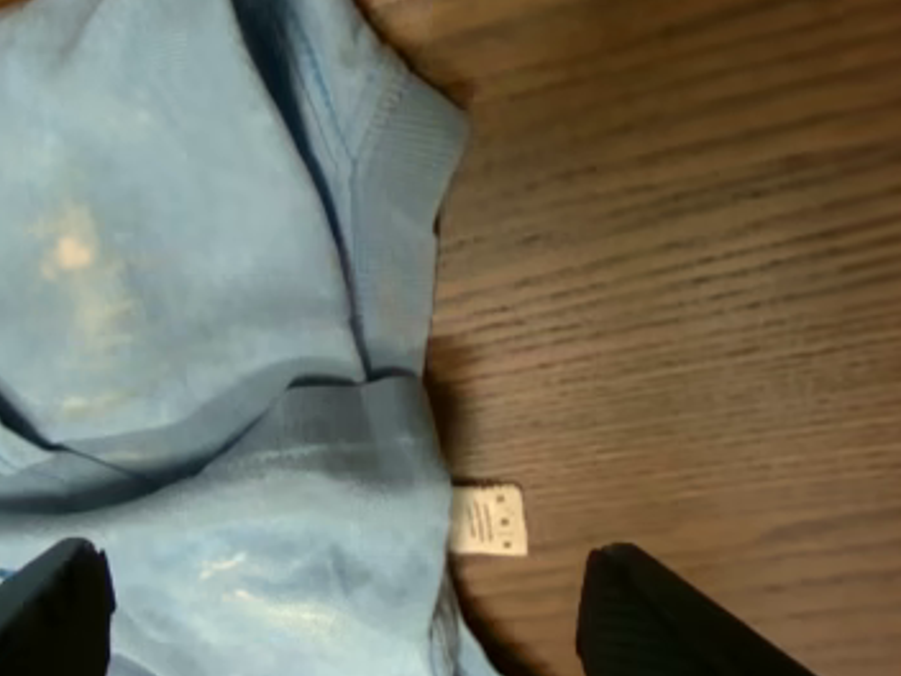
1. How big is the sideways gap from the hand to the white tag, and which way in mm?
right: 38 mm
2. Still short of the white tag after the jaws advance 250 mm straight ahead? True or false?
false
